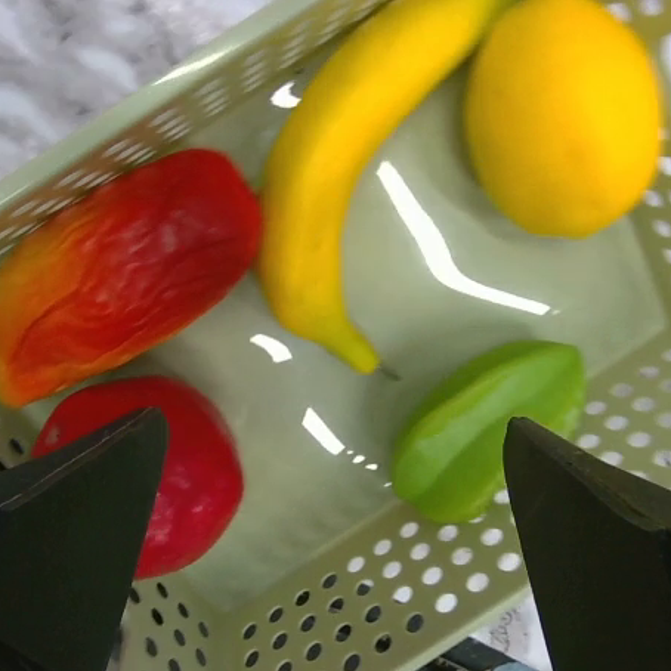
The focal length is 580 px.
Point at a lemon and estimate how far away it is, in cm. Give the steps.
Location: (562, 96)
Edge pixels: (464, 117), (661, 117)
Span in the image = 661 - 464 = 197 px
Real span ≈ 6.5 cm
Distance = focal length × real span / span in the image = 580 × 6.5 / 197 = 19.1 cm
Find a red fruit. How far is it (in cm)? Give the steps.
Location: (99, 285)
Edge pixels: (73, 204), (154, 345)
Span in the image = √((154 - 73)² + (345 - 204)²) = 163 px
Real span ≈ 5.1 cm
Distance = focal length × real span / span in the image = 580 × 5.1 / 163 = 18.1 cm
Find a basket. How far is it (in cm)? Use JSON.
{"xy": [328, 591], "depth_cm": 26.5}
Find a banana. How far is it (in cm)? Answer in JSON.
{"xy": [407, 48], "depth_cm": 19.1}
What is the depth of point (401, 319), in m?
0.257
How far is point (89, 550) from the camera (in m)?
0.108
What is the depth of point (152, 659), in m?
0.223
